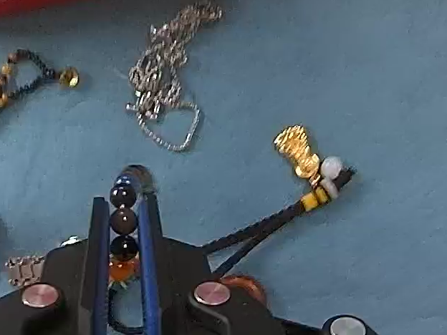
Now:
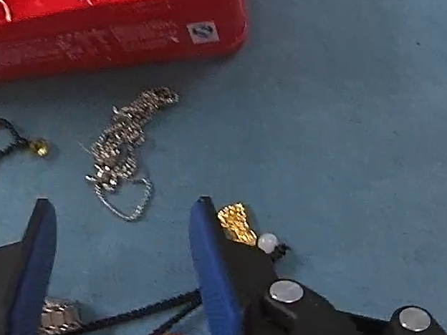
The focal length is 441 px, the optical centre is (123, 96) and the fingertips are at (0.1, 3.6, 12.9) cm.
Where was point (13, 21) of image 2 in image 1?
out of view
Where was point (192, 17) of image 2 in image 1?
out of view
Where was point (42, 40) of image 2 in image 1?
out of view
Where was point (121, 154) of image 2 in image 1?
[163, 78]
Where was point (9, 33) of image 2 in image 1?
out of view
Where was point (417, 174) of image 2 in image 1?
out of view
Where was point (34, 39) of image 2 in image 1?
out of view
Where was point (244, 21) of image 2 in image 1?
out of view
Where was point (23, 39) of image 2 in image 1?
out of view
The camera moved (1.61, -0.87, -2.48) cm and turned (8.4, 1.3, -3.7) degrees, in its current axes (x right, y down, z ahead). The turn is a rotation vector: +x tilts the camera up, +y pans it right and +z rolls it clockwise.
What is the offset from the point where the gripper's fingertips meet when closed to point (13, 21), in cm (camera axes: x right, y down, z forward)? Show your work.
Same point in image 1: out of view, so can't triangulate
Depth ≈ 23.0 cm
Right of the camera ≈ -5.9 cm
Down from the camera ≈ -4.1 cm
From the fingertips = (right, down, depth) − fingertips = (-5.9, -4.1, 23.0) − (0.1, 3.6, 12.9) = (-6.0, -7.7, 10.1) cm
Between the fingers? no
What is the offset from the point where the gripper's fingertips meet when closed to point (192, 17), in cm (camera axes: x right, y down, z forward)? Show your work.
Same point in image 1: out of view, so can't triangulate
Depth ≈ 21.9 cm
Right of the camera = (x − centre x) × depth ÷ focal length = (192 − 123) × 21.9 ÷ 441 = 3.4 cm
Down from the camera = (y − centre y) × depth ÷ focal length = (17 − 96) × 21.9 ÷ 441 = -3.9 cm
From the fingertips = (right, down, depth) − fingertips = (3.4, -3.9, 21.9) − (0.1, 3.6, 12.9) = (3.3, -7.5, 9.0) cm
Between the fingers? no
